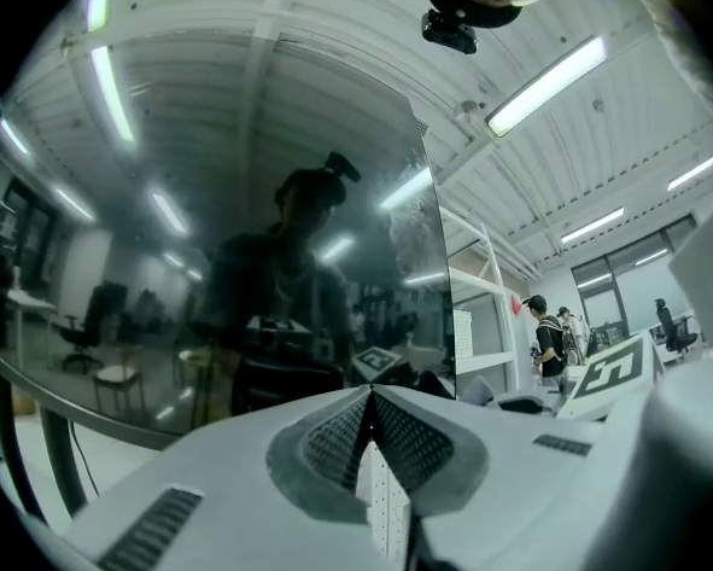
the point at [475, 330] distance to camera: 1211mm
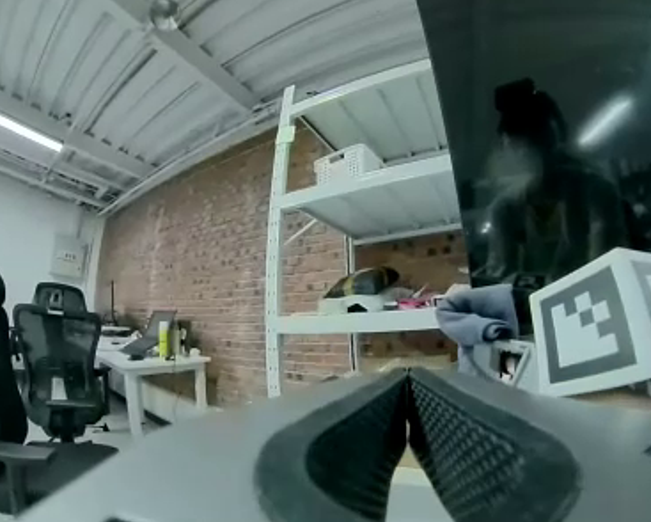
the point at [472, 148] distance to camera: 277mm
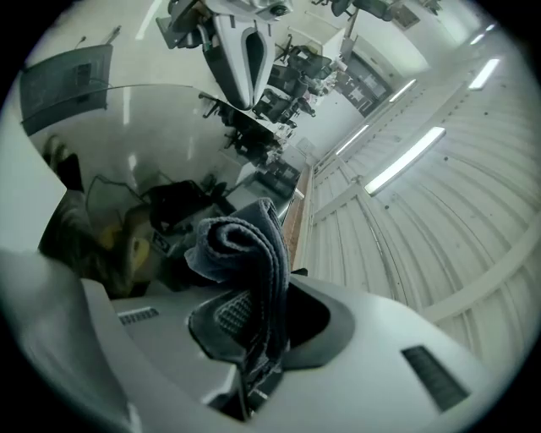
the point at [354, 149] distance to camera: 3285mm
